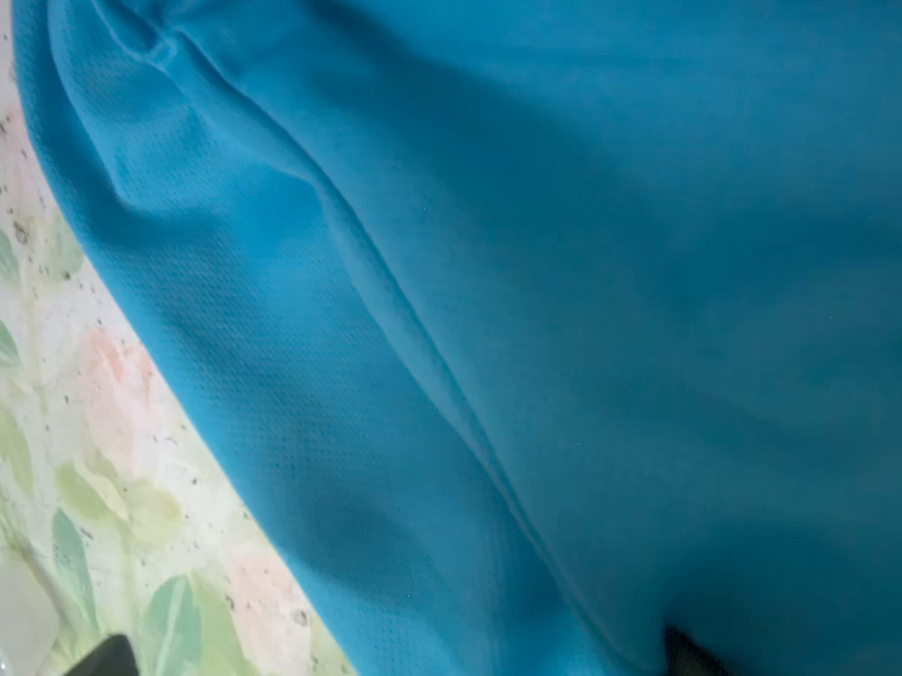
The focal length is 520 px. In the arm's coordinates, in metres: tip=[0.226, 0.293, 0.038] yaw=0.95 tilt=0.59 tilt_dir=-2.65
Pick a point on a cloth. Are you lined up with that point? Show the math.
Cloth: pixel (612, 213)
Where the gripper would land: (422, 617)
Error right in the image ≈ 0.028 m
Error up in the image ≈ 0.074 m
Image right, in the arm's axes = (cos(yaw), sin(yaw)) = (cos(0.95), sin(0.95)) = (0.582, 0.813)
Image up, in the arm's axes = (-sin(yaw), cos(yaw)) = (-0.813, 0.582)
Move = error right * image right + error up * image up = 0.028 * (0.582, 0.813) + 0.074 * (-0.813, 0.582) = (-0.044, 0.066) m
Goal = tip + move = (0.226, 0.293) + (-0.044, 0.066) = (0.182, 0.359) m
Length of the move = sqrt((-0.044)^2 + 0.066^2) = 0.079 m
Lined up (within 0.02 m)? 0.079 >= 0.02, so no
